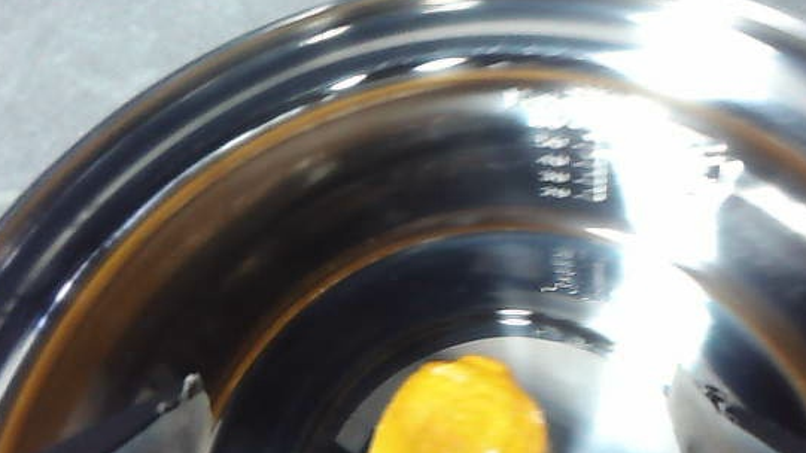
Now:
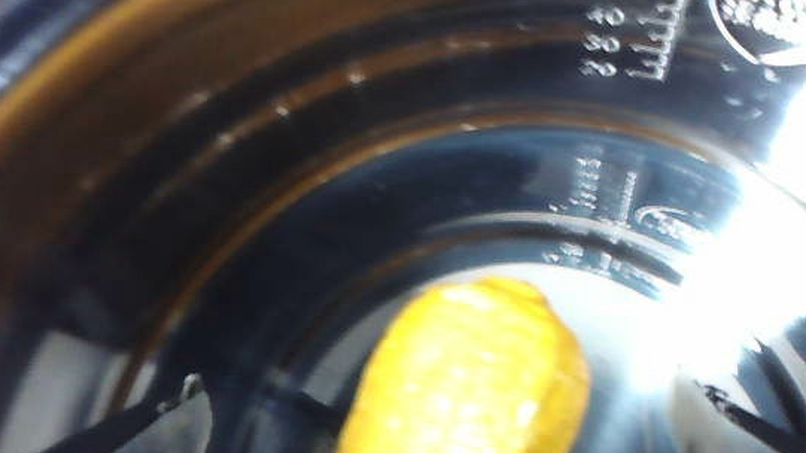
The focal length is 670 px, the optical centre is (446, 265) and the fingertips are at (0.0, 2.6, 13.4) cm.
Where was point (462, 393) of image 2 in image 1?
[443, 443]
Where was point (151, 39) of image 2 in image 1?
[218, 178]
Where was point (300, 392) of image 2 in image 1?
[333, 444]
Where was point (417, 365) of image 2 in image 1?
[412, 423]
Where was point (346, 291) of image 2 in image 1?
[369, 360]
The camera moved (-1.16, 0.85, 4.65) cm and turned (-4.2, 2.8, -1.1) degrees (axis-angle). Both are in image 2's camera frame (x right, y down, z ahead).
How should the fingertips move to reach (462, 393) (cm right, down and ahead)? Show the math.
Match in image 1: (443, 443)
Lens distortion: small
Without the rotation = (443, 443) rotated by (4.2, -2.8, 1.1) degrees = (408, 391)
Disparity in x = 408 − 462 = -54 px
Pixels from centre = 408 − 446 = -38 px
Depth = (focal length × move right − pixels from centre × move ahead) / disparity = (670 × (-1.16) − (-38) × 4.65) / (-54) = (-777.2 − (-176.7)) / (-54) = -600.5 / (-54) = 11.1 cm
Right of the camera = (x − centre x) × depth / focal length = (462 − 446) × 11.1 / 670 = 0.3 cm
Down from the camera = (y − centre y) × depth / focal length = (393 − 265) × 11.1 / 670 = 2.1 cm
Offset = (right, down, depth) − fingertips = (0.3, 2.1, 11.1) − (0.0, 2.6, 13.4) = (0.3, -0.5, -2.3) cm
If I closed now, would that point be between the fingertips? maybe
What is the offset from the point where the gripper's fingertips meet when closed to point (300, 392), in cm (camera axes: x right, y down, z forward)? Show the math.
Match in image 1: (333, 444)
Lens distortion: small
Without the rotation = (333, 444) rotated by (4.2, -2.8, 1.1) degrees = (298, 391)
Disparity in x = 298 − 300 = -2 px, too small to triangulate
Depth by eye ≈ 18.4 cm
Right of the camera = (x − centre x) × depth / focal length = (300 − 446) × 18.4 / 670 = -4.0 cm
Down from the camera = (y − centre y) × depth / focal length = (392 − 265) × 18.4 / 670 = 3.5 cm
Offset = (right, down, depth) − fingertips = (-4.0, 3.5, 18.4) − (0.0, 2.6, 13.4) = (-4.0, 0.9, 5.0) cm
If I closed now, would that point be between the fingertips? no
